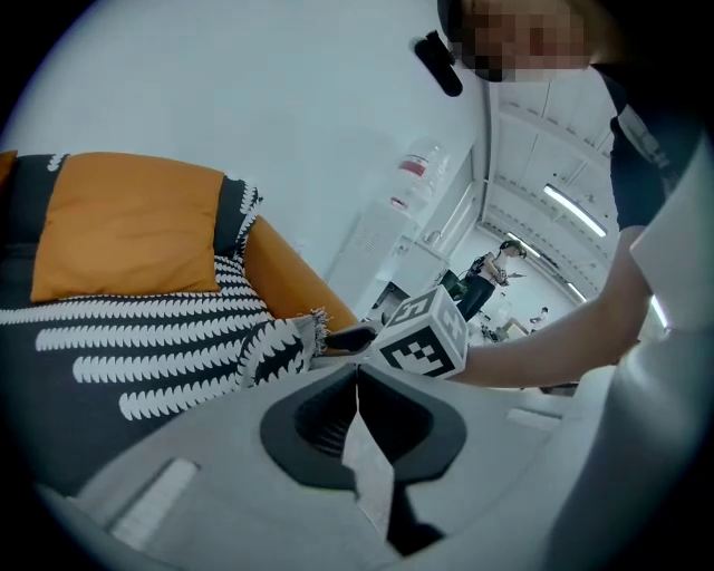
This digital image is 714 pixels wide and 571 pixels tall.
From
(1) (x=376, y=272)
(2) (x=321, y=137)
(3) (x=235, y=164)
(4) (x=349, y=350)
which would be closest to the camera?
(4) (x=349, y=350)

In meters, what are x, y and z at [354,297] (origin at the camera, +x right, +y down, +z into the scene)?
(0.005, 0.086, 1.037)

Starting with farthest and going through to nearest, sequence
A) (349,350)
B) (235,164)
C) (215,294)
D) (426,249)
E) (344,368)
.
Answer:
(426,249) → (235,164) → (215,294) → (349,350) → (344,368)

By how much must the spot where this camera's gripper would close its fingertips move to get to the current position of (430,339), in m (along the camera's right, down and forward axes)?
(0.058, -0.005, 0.025)

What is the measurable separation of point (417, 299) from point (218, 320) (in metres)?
0.40

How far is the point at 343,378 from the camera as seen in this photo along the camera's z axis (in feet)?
0.29

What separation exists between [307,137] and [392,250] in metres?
0.69

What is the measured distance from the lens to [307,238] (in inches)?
36.22

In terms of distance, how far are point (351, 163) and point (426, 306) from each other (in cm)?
93.3

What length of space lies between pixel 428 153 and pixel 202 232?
3.622 feet

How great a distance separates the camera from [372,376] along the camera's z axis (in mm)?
87

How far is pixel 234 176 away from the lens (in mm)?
497

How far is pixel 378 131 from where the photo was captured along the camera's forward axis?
0.75 meters

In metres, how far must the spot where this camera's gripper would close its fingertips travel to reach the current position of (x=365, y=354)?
0.10

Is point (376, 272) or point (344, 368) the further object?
point (376, 272)

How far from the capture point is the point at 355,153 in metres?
0.77

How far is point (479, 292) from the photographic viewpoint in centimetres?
180.6

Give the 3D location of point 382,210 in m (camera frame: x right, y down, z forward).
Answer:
(0.161, -0.410, 0.898)

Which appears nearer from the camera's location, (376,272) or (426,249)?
(376,272)

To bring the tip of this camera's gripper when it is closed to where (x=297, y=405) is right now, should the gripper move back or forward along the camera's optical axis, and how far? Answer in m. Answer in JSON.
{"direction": "back", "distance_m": 0.051}

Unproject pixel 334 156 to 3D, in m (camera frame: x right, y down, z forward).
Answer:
(-0.094, -0.622, 0.716)

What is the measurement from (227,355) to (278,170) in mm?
699

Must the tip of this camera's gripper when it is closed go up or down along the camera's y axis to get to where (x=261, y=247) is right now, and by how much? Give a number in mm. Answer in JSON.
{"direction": "up", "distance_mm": 174}

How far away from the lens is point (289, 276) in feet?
1.41

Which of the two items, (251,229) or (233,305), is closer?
(233,305)

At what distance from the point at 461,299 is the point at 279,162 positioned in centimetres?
234.1

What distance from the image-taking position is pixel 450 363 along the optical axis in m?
0.13
